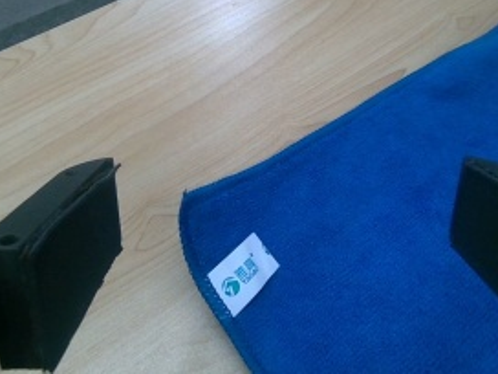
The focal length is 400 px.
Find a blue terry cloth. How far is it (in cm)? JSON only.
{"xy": [374, 305], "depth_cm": 17.9}
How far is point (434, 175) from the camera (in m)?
0.217
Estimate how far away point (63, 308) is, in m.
0.071
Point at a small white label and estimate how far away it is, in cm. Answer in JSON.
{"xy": [242, 272], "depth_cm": 17.6}
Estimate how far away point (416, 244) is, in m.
0.194
